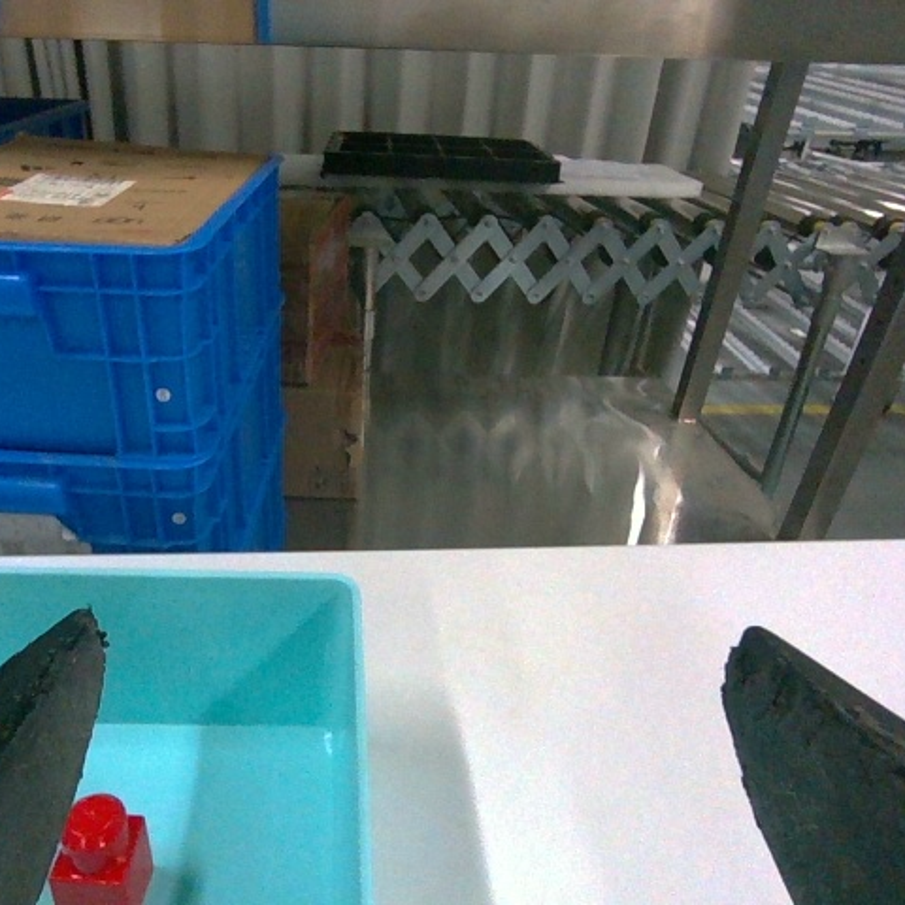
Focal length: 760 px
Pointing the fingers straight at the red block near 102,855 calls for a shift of 103 millimetres left and 205 millimetres down.
